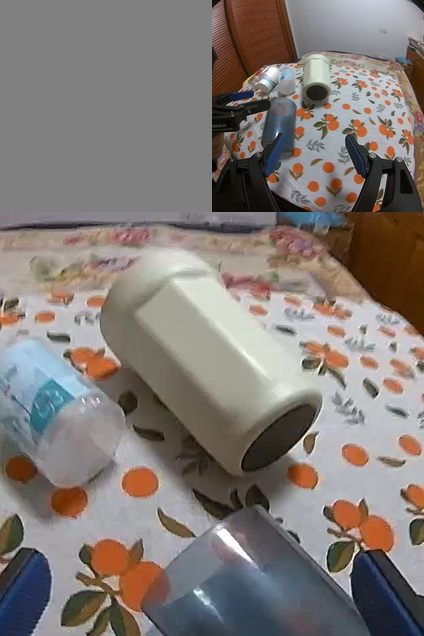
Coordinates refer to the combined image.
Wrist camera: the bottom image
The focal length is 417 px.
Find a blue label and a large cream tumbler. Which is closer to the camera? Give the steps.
Blue label: pixel (50, 414), depth ~ 18.9 cm
Large cream tumbler: pixel (206, 369), depth ~ 21.2 cm
Depths: 18.9 < 21.2
Answer: blue label
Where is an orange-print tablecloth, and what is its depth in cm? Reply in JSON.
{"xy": [343, 409], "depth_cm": 30.6}
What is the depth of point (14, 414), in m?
0.20
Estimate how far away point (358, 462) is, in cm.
26.9
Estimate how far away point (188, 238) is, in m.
1.22
